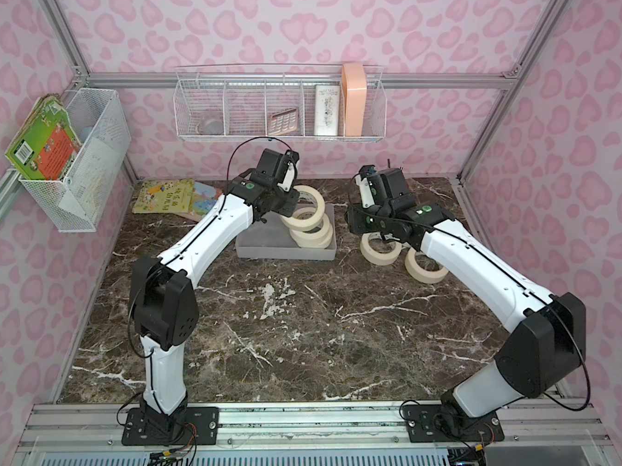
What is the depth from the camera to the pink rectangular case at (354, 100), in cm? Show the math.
Edges: (354, 63), (354, 136)
Physical span ≈ 18.1 cm
Apparent span = 136 − 63 = 73 px
Focal length ≈ 350 px
Depth = focal length × physical span / apparent span = 350 × 18.1 / 73 = 86.8 cm
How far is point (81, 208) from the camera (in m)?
0.752
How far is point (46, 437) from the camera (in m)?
0.744
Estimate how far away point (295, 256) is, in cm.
101.6
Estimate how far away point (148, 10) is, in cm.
85.3
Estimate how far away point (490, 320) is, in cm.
90.6
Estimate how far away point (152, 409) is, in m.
0.637
